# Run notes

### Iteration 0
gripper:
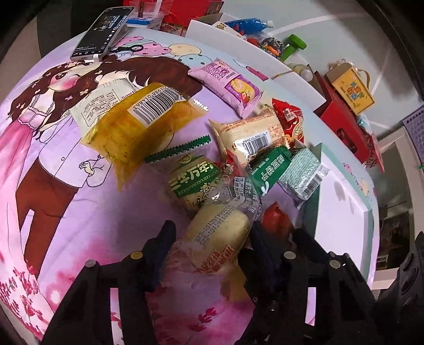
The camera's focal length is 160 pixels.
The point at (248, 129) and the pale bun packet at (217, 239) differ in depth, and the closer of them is the pale bun packet at (217, 239).
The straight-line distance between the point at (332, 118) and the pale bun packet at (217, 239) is 0.531 meters.
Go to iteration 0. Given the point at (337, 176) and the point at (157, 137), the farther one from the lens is the point at (337, 176).
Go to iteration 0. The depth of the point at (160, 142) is 0.151 meters.

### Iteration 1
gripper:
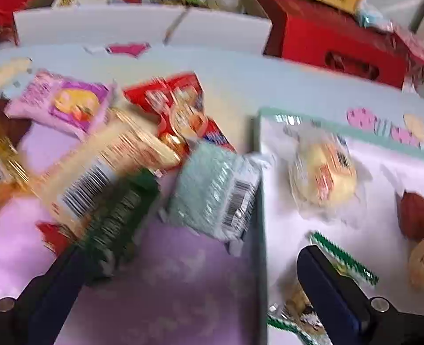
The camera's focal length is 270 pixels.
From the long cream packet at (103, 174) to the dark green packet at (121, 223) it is 0.038 meters.
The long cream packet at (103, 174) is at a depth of 0.163 meters.

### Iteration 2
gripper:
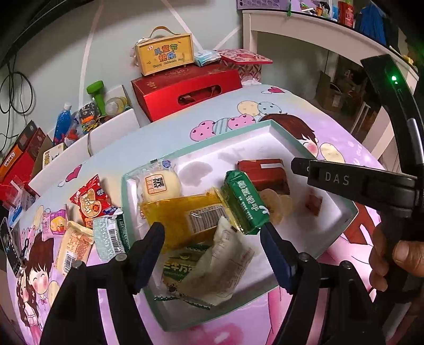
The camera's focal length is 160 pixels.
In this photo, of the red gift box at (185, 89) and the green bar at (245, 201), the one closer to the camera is the green bar.
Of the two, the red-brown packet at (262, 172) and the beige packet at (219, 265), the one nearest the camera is the beige packet.
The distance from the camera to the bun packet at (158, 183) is 0.202 meters.

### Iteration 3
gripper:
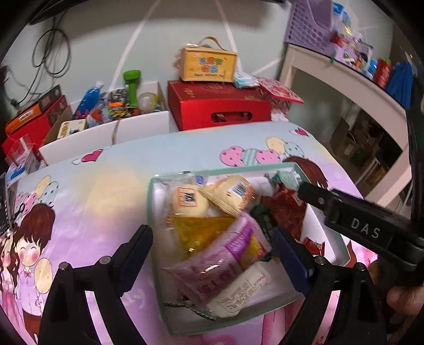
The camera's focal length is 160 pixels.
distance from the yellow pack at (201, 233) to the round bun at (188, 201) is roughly 0.055 meters
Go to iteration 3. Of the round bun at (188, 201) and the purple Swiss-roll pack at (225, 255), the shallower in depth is the purple Swiss-roll pack.
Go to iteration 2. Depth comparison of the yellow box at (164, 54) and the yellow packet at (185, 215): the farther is the yellow box.
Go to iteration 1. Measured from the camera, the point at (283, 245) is 0.197 meters away.
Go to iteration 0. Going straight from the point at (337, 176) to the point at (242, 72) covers 0.289 meters.
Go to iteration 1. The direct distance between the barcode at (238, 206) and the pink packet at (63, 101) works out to 0.167 meters.
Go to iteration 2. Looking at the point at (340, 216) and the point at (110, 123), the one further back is the point at (110, 123).
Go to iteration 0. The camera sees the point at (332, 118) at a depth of 0.381 meters.
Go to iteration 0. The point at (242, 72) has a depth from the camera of 0.259 meters.
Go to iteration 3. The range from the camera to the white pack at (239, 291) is 0.155 meters.
